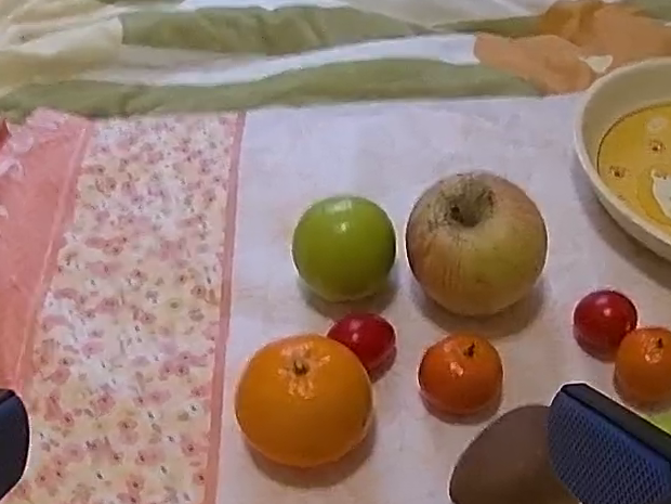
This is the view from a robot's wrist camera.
Query: I'd like to know the width of the large orange located at (303, 397).
Result: 6.1 cm
Query: Would the green apple located at (345, 240) go between two walls 4 cm apart? Write 1 for yes and 0 for no.
Result: 0
Query: Which is closest to the camera between the green apple located at (345, 240) and the large orange located at (303, 397)?
Result: the large orange
